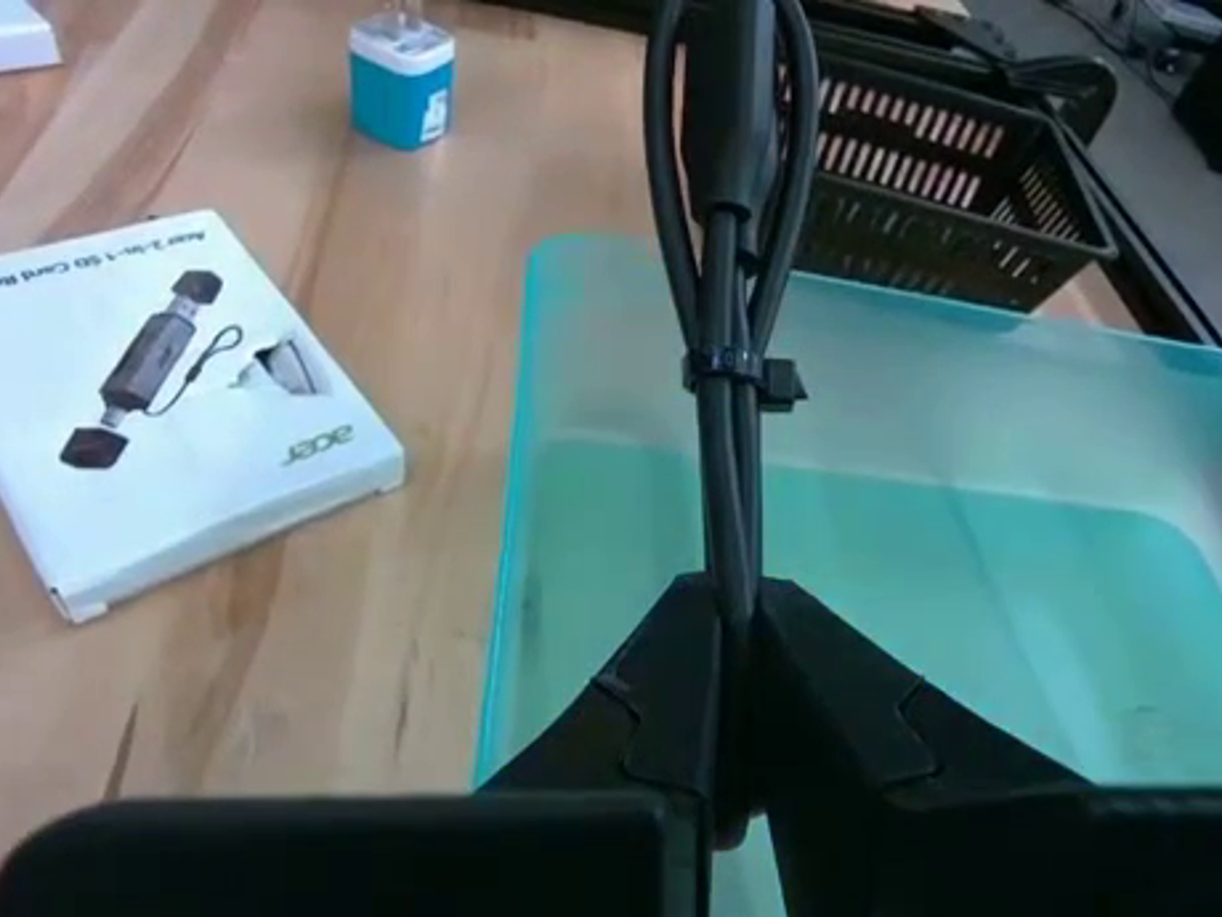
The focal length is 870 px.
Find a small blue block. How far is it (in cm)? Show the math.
Position in the image: (397, 78)
Edge pixels: (349, 75), (452, 75)
Span in the image = 452 - 349 = 103 px
Actual span ~ 3.9 cm
Distance = focal length * actual span / span in the image = 870 * 3.9 / 103 = 32.9 cm
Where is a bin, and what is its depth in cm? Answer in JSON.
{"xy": [1018, 556], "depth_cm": 27.9}
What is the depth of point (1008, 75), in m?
0.50
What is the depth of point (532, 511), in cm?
24.5
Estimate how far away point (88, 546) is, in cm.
19.2
